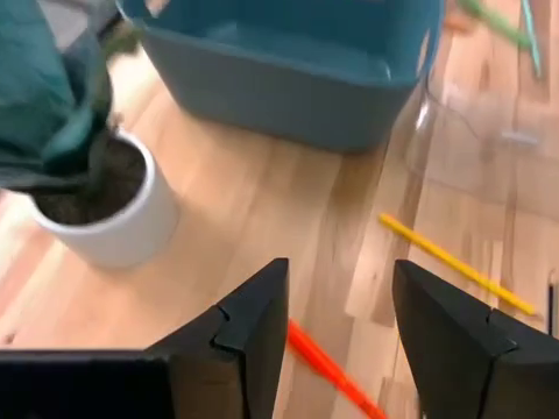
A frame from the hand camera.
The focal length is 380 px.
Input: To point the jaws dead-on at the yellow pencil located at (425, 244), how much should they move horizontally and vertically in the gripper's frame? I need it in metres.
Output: Right: 0.095 m, down: 0.095 m.
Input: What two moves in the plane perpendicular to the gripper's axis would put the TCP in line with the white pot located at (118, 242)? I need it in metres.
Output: Left: 0.165 m, down: 0.068 m.
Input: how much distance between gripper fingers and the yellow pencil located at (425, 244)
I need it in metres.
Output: Roughly 0.266 m.
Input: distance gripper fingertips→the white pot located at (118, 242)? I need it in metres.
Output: Roughly 0.248 m.
